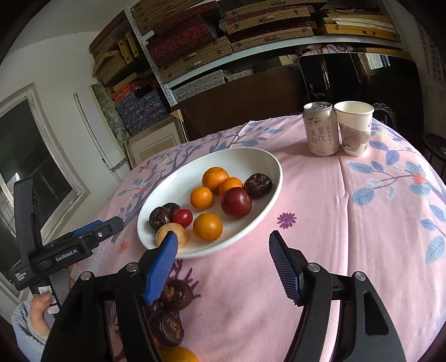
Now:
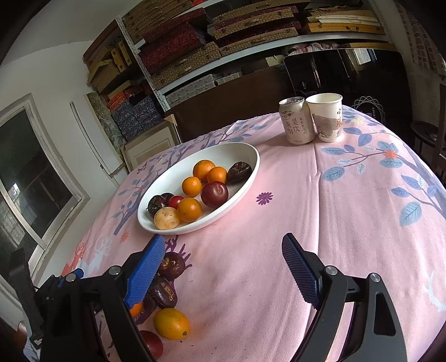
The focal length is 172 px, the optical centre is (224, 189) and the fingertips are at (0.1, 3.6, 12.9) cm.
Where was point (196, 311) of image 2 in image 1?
[206, 348]
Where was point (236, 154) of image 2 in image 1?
[254, 163]
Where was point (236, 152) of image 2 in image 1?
[254, 161]
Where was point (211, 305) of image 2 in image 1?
[224, 343]
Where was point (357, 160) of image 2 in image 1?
[386, 182]
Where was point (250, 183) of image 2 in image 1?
[271, 201]
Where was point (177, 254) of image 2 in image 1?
[183, 281]
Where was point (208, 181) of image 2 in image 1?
[221, 194]
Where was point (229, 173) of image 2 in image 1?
[246, 186]
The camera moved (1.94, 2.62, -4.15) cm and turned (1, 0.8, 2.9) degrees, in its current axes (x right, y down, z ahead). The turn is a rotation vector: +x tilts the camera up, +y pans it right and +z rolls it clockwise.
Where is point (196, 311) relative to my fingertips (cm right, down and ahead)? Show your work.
Same point in image 1: (206, 348)
Lens distortion: too large to triangulate
Depth ≈ 15.3 cm
Right of the camera ≈ -3.0 cm
Down from the camera ≈ 13.3 cm
From the fingertips = (right, down, depth) - fingertips = (-3.0, 13.3, 15.3) - (0.1, 3.6, 12.9) = (-3.1, 9.7, 2.4) cm
Between the fingers? no
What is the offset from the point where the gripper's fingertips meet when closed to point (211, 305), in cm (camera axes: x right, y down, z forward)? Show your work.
Same point in image 1: (224, 343)
Lens distortion: too large to triangulate
Depth ≈ 15.3 cm
Right of the camera ≈ -1.3 cm
Down from the camera ≈ 12.3 cm
From the fingertips = (right, down, depth) - fingertips = (-1.3, 12.3, 15.3) - (0.1, 3.6, 12.9) = (-1.4, 8.7, 2.4) cm
Between the fingers? no
